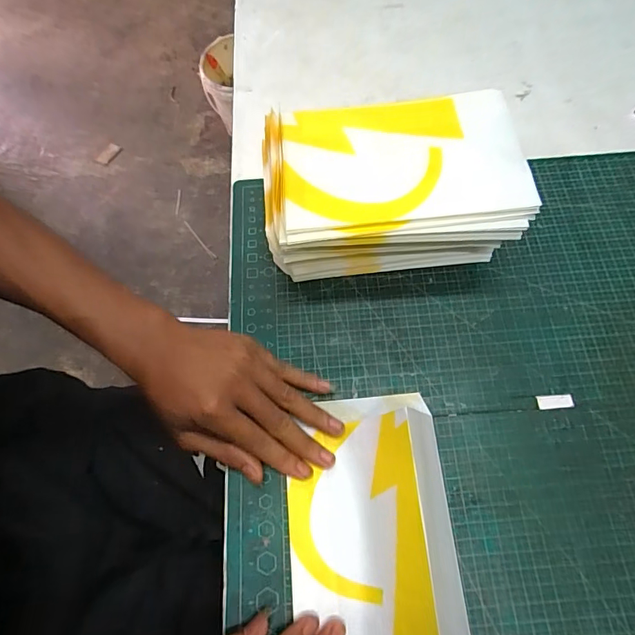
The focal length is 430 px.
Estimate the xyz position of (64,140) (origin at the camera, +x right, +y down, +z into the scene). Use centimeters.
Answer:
(-87.2, -61.3, 149.3)

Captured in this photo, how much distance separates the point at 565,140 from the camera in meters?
0.443

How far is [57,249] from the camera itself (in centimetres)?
35.6

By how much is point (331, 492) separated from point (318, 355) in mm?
107

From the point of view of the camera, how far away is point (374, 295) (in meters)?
0.384

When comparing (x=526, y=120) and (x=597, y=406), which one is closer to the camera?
(x=597, y=406)

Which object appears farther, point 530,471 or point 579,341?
point 579,341

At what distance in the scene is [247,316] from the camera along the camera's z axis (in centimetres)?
38.3

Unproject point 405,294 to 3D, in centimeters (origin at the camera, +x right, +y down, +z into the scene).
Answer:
(7.8, -2.1, 38.4)

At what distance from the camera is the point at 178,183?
4.476ft

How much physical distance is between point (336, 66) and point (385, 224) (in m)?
0.297

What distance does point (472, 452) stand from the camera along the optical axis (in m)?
0.330

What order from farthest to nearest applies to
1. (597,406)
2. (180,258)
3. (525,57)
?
(180,258)
(525,57)
(597,406)

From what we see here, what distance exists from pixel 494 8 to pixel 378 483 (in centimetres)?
56.7

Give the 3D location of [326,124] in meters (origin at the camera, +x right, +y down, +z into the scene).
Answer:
(0.007, -0.154, 0.343)

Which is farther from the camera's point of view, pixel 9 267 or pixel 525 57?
pixel 525 57

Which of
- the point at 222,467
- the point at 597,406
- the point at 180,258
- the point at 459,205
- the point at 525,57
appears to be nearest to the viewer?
the point at 459,205

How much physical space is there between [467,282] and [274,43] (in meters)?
0.378

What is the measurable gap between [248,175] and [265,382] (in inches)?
9.18

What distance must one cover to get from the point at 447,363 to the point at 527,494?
0.110 m

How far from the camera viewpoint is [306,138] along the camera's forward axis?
1.121ft

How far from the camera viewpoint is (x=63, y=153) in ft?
4.813

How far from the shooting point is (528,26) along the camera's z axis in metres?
0.506
